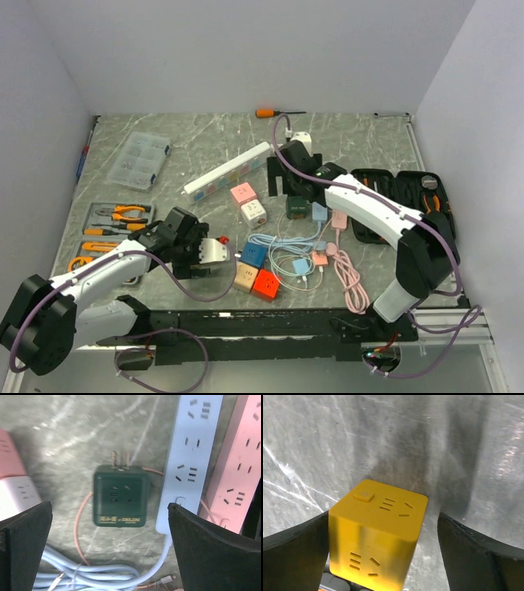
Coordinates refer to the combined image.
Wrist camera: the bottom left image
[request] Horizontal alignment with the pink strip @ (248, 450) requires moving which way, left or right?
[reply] Right
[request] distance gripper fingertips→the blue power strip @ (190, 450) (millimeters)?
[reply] Roughly 121 millimeters
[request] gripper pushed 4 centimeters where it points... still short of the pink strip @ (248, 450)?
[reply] Yes
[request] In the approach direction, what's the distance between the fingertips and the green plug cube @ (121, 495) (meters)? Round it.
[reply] Roughly 0.03 meters
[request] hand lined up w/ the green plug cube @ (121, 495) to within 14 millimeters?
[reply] No
